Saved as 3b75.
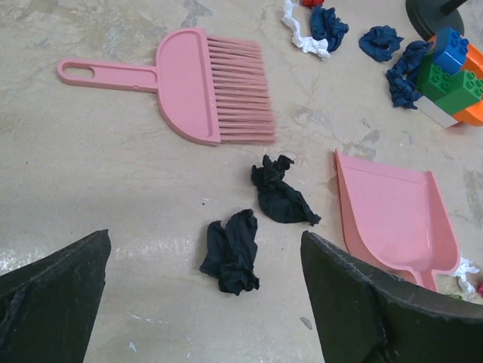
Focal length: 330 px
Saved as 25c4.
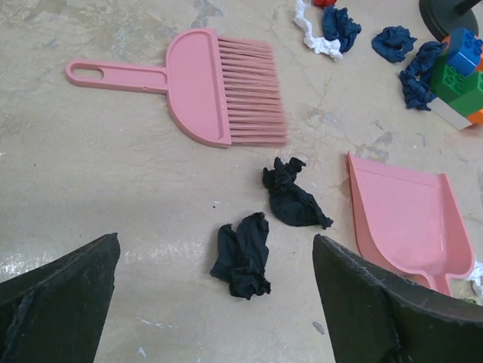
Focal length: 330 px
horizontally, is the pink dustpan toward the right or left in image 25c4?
right
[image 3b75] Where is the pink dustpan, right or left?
right
